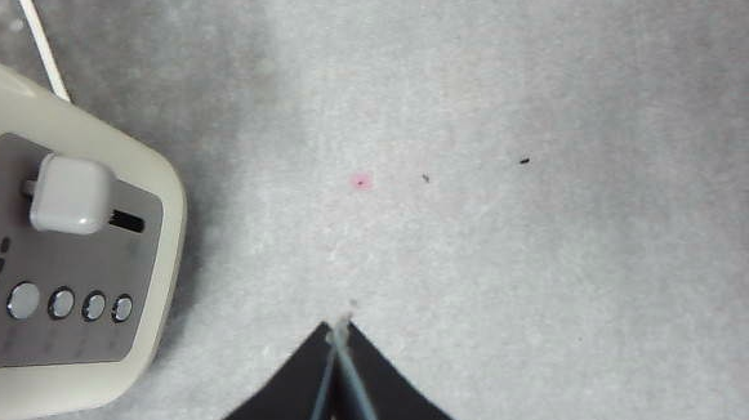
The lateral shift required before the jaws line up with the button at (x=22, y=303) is 0.12 meters to the left.
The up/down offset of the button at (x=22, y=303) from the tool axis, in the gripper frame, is 0.04 meters down.
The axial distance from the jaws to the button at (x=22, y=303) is 0.08 meters.
